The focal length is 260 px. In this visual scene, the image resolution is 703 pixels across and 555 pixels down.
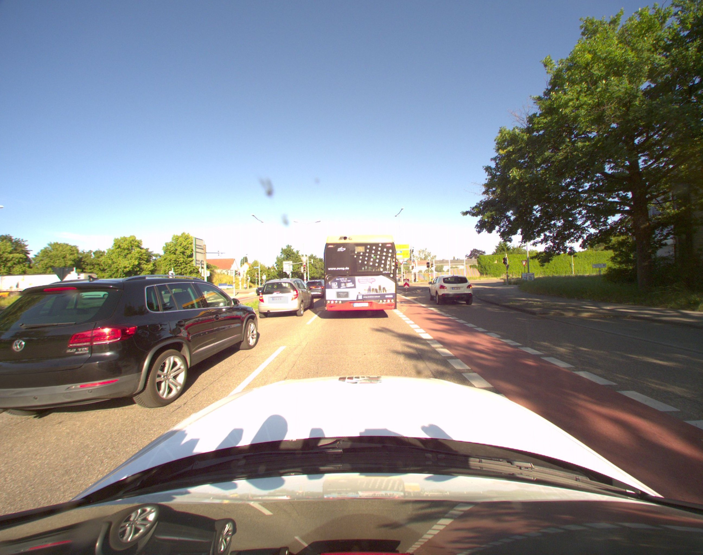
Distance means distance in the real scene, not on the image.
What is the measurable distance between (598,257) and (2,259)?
13429 centimetres

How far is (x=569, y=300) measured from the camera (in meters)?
12.6

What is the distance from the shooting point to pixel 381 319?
30.8ft

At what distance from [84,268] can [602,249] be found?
283 ft

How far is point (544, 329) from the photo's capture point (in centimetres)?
746

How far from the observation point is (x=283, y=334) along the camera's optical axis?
732cm

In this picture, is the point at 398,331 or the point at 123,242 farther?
the point at 123,242

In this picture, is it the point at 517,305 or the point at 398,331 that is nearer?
the point at 398,331

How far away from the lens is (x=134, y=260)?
54629 millimetres

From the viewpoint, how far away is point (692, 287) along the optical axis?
36.5 ft

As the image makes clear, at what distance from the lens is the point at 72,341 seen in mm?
2646

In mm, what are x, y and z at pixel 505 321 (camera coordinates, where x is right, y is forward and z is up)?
(4842, 8555, -1474)

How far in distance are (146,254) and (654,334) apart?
7411 centimetres

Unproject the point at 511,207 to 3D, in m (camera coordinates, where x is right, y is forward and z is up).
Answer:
(7.39, 12.51, 3.19)

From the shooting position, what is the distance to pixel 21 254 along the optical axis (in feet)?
197

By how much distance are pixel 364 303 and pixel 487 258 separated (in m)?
64.5

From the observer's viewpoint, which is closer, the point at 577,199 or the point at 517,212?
the point at 577,199

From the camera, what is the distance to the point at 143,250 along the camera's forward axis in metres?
56.2

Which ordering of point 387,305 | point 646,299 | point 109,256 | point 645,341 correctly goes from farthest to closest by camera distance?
point 109,256 → point 646,299 → point 387,305 → point 645,341

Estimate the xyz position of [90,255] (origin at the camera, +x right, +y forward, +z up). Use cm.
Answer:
(-5922, 5868, 447)

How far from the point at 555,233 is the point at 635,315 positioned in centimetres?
826

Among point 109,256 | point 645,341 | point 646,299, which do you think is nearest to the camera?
point 645,341

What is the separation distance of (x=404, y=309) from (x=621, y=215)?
1408 centimetres
